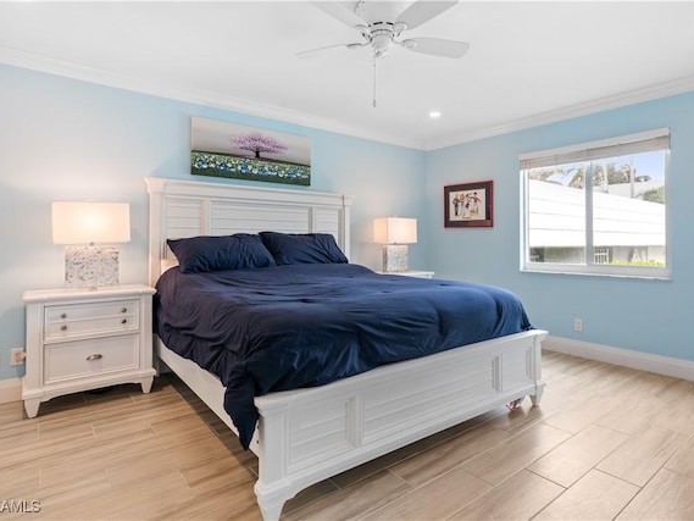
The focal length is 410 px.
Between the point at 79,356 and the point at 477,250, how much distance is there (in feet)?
12.8

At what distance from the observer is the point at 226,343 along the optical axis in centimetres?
180

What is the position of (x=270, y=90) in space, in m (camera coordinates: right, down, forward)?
(-0.65, -1.43, 3.42)

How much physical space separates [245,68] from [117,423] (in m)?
2.51

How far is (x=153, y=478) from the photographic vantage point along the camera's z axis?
181 cm

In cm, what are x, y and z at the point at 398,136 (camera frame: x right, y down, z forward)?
(61, -149, 487)

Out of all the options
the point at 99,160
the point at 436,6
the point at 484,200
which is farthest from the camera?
the point at 484,200

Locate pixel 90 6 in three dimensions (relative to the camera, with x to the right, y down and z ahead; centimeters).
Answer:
(-139, -138, 221)

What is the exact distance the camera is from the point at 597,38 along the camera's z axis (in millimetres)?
2530

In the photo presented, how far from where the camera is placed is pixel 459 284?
2.61m

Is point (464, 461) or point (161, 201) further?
point (161, 201)

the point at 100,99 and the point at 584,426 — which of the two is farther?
the point at 100,99

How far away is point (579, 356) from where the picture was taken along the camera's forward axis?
376cm

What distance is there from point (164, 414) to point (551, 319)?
3.53 m

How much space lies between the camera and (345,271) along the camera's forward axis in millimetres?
3330

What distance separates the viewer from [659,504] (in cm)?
165

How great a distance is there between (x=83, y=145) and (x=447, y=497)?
321 cm

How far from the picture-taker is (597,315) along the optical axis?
369 cm

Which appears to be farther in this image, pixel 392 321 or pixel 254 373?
pixel 392 321

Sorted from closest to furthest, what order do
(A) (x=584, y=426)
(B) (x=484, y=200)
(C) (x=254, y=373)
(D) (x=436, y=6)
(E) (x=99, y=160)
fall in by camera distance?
(C) (x=254, y=373)
(D) (x=436, y=6)
(A) (x=584, y=426)
(E) (x=99, y=160)
(B) (x=484, y=200)

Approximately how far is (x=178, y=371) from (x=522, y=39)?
303 cm

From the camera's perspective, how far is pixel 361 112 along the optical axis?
4.03m

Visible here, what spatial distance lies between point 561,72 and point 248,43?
228 cm
